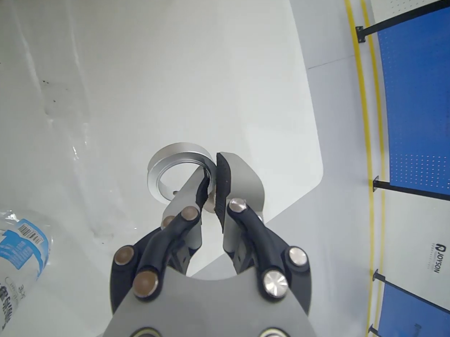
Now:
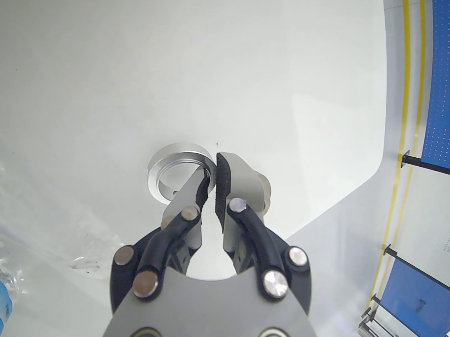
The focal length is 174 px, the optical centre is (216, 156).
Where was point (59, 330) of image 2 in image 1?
[68, 305]
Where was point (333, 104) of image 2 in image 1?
[274, 130]
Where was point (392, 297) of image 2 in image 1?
[389, 326]
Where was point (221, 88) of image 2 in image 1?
[198, 120]
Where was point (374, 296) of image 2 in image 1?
[371, 327]
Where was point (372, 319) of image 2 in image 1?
out of view
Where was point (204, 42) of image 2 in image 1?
[188, 95]
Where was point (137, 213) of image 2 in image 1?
[142, 200]
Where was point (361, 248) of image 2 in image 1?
[350, 275]
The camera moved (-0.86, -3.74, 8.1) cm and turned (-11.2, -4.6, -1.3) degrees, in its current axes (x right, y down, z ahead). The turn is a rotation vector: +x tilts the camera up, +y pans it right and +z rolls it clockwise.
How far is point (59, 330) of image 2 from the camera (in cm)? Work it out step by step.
Match in image 1: (68, 305)
Lens distortion: too large to triangulate
Estimated depth ≈ 14.5 cm
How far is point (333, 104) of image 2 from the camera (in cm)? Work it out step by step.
Match in image 1: (274, 130)
Lens distortion: too large to triangulate
Estimated depth ≈ 18.2 cm
